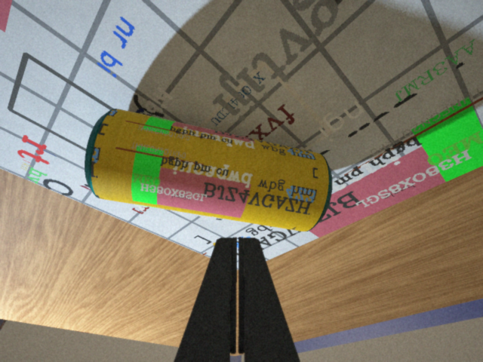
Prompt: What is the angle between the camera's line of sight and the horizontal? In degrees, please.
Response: 44

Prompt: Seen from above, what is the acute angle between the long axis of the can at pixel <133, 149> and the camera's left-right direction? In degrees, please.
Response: 14

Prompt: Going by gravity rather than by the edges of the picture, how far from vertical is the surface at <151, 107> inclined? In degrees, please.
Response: 90

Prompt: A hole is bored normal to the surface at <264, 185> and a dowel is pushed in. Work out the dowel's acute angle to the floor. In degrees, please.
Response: 48

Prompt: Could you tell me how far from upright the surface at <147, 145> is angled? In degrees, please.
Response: 28

